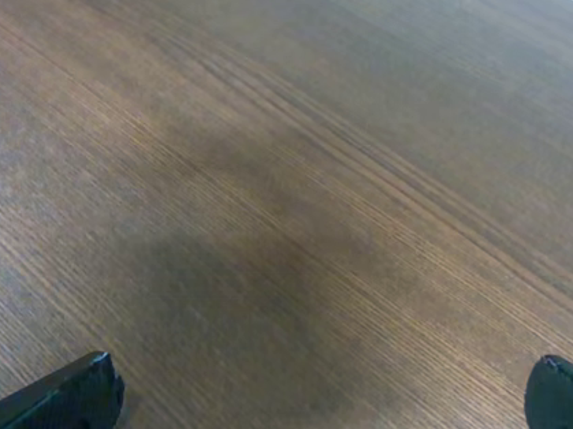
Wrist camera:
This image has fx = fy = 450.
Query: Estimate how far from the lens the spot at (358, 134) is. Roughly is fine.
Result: The spot at (358, 134) is at a depth of 0.31m.
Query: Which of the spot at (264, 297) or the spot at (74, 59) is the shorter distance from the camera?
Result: Of the spot at (74, 59) and the spot at (264, 297), the one nearer the lens is the spot at (264, 297).
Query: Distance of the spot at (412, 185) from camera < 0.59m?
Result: yep
